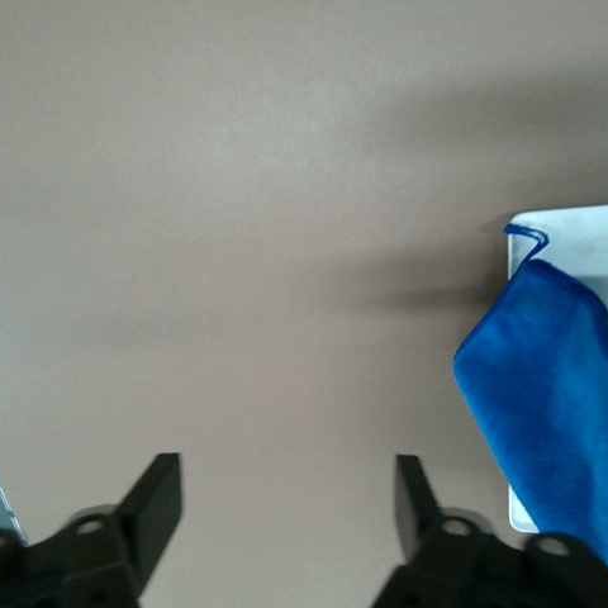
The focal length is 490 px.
left or right to line up w/ the towel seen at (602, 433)? right
Would the gripper still be short of the towel after advancing 0.02 metres in the direction it points? Reply YES or NO. YES.
